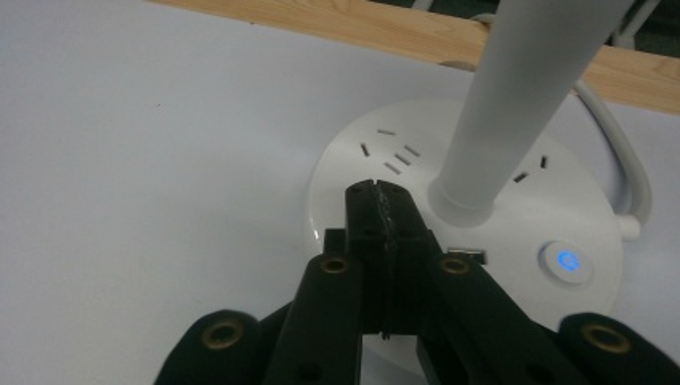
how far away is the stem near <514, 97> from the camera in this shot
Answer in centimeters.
8.1 cm.
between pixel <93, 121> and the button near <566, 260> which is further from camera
Pixel <93, 121>.
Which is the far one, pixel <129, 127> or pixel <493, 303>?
Pixel <129, 127>.
